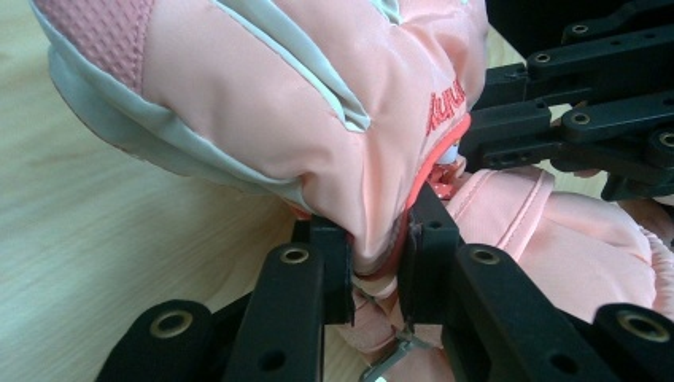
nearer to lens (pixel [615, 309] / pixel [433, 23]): Pixel [615, 309].
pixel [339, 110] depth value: 75mm.
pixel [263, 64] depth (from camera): 68mm.
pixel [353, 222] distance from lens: 82mm.
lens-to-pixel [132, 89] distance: 64mm.
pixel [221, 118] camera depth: 68mm.
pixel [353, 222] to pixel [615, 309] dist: 50mm.
